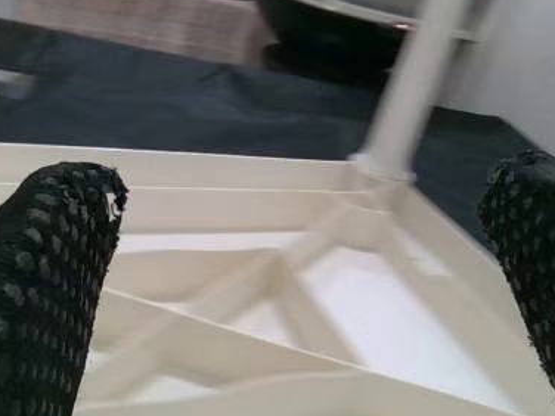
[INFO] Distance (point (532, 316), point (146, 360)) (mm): 218
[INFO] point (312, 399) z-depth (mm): 293
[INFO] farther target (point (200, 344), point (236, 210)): point (236, 210)
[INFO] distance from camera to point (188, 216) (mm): 418
